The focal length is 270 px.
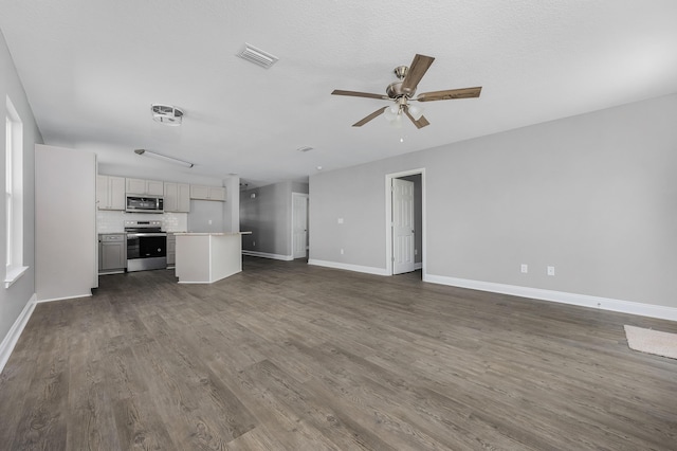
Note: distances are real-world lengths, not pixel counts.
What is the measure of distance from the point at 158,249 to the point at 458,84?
7212 mm

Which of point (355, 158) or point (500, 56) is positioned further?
point (355, 158)

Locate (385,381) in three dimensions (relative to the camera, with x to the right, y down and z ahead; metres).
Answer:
(0.32, 1.07, 1.85)

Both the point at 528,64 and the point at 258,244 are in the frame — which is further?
the point at 258,244

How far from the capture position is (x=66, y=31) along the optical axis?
6.66 feet

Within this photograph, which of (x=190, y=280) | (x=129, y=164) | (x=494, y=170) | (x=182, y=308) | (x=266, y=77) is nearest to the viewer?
(x=266, y=77)

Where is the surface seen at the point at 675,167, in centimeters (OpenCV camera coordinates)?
(381, -65, 305)

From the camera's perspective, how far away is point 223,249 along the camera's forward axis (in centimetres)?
566

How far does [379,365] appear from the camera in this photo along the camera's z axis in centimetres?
206

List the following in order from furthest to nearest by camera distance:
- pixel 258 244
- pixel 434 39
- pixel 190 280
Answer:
pixel 258 244 > pixel 190 280 > pixel 434 39

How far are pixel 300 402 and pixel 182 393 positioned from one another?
0.76m

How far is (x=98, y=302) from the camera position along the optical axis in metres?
3.81

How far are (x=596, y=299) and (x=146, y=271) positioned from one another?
8.46m

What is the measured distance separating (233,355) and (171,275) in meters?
4.62

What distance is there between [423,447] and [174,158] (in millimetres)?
6380

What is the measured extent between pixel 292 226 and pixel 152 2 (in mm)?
6865

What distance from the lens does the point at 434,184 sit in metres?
5.04

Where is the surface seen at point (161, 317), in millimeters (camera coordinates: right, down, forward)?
(-2072, 1070, 3156)

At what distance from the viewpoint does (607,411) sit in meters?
1.55

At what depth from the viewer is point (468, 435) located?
4.47 ft

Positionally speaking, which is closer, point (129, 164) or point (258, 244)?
point (129, 164)

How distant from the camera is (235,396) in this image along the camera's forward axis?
1676mm

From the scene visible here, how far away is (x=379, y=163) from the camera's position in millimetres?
5957
